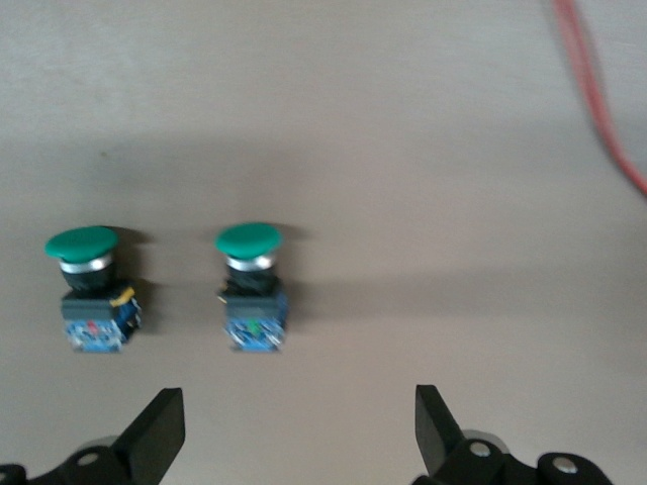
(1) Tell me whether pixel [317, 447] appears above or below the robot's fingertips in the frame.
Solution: below
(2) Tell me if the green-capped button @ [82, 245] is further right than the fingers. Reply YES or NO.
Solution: NO
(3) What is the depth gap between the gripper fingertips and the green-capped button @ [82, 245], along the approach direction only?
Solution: 7.6 centimetres
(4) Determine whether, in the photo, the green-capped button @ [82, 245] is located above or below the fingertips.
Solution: above
